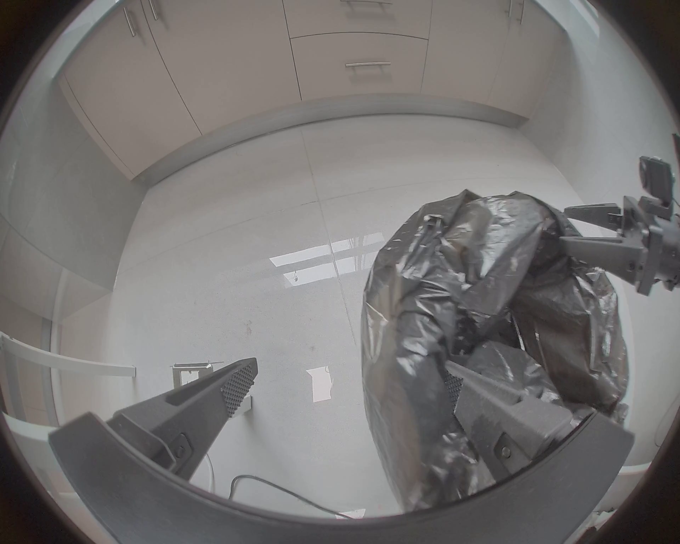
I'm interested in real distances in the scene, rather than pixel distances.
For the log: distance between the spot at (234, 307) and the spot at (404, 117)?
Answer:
Around 91.1 cm.
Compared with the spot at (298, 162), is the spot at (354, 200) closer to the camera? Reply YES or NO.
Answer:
YES.
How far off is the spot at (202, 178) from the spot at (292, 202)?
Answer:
Around 42.1 cm.
